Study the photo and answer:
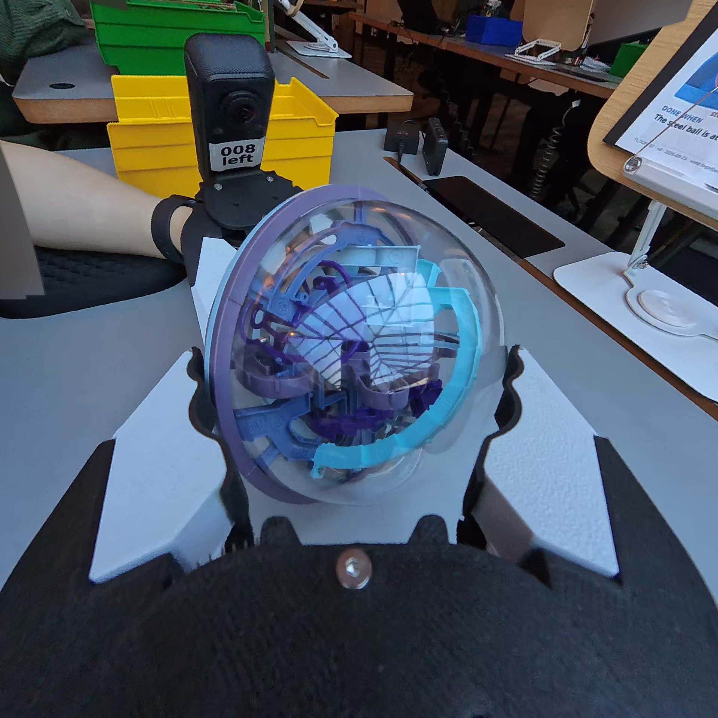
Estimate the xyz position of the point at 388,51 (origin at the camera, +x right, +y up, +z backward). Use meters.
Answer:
(0.251, 2.593, -2.543)

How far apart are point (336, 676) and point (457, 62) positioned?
2.697 m

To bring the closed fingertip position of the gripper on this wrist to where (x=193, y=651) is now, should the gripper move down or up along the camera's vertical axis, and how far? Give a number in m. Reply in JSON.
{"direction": "down", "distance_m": 0.054}

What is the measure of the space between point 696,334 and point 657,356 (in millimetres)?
73

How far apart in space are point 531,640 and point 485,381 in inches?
3.72

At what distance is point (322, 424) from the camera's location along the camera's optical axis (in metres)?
0.123

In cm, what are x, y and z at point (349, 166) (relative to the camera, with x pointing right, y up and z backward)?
(-1.9, 36.3, -56.8)

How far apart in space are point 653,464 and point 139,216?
0.514 metres

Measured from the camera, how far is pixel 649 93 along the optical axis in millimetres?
280

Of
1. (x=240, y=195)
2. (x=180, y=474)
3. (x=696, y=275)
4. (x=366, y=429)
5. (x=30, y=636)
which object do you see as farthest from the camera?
(x=696, y=275)

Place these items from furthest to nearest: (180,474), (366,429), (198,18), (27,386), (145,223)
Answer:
(198,18)
(145,223)
(27,386)
(366,429)
(180,474)

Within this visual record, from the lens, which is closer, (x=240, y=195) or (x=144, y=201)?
(x=240, y=195)

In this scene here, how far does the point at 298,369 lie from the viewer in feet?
0.387

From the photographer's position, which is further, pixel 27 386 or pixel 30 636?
pixel 27 386

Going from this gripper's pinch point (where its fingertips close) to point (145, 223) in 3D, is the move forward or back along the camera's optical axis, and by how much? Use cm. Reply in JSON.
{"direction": "forward", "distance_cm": 14.0}

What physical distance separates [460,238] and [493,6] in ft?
9.023

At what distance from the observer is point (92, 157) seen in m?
0.498

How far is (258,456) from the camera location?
121 millimetres

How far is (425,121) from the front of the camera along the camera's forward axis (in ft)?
9.504

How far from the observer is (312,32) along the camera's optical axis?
90.9cm

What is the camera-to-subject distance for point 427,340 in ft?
0.403

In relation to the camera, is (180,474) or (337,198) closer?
(180,474)

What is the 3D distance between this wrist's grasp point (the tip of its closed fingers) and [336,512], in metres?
0.134

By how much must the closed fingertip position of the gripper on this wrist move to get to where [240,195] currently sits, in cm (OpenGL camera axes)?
(-8.7, 10.9, -7.1)

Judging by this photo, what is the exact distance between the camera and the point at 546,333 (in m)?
0.337

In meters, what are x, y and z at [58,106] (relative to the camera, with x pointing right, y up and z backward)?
(-0.479, 0.403, -0.481)

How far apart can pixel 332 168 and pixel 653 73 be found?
1.417 feet
